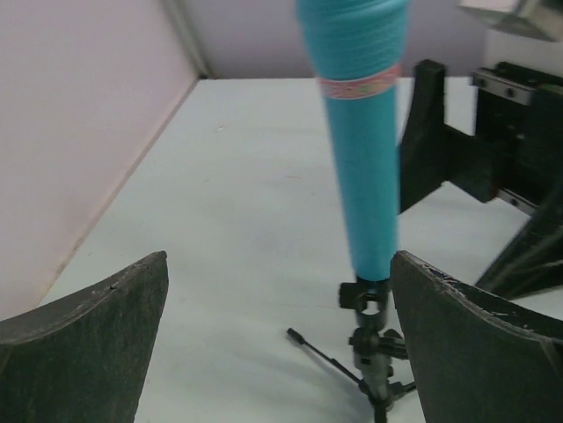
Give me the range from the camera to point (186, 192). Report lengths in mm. 628 mm
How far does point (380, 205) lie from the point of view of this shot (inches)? 8.1 in
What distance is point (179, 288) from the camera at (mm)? 517 mm
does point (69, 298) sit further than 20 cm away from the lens No
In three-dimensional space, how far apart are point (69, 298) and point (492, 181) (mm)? 259 mm
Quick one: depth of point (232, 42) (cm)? 79.8 cm
